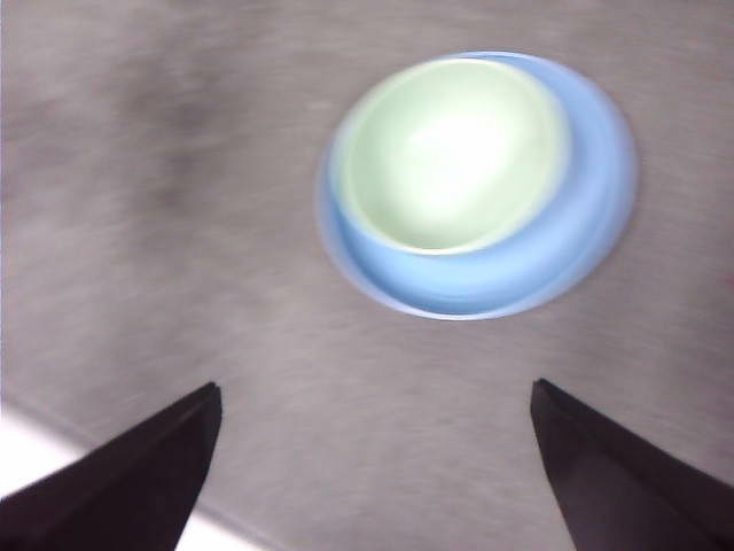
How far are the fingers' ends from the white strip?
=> 37.2 cm
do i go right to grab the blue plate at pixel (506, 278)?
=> yes
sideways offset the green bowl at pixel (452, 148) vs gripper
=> 5.7 cm to the right
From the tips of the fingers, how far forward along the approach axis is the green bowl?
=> 29.2 cm
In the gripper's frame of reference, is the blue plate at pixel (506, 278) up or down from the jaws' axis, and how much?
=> 5.5 cm down
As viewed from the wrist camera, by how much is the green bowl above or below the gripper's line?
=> 1.9 cm up
